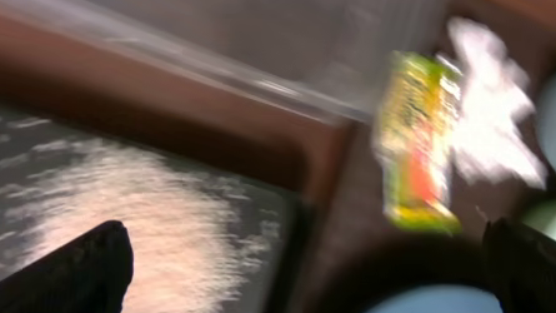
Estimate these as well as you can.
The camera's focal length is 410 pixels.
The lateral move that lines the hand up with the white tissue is 14.7 centimeters to the right.
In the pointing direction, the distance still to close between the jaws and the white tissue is 19.4 centimeters.
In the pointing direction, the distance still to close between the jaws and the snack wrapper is 20.7 centimeters.
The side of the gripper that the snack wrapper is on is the right.
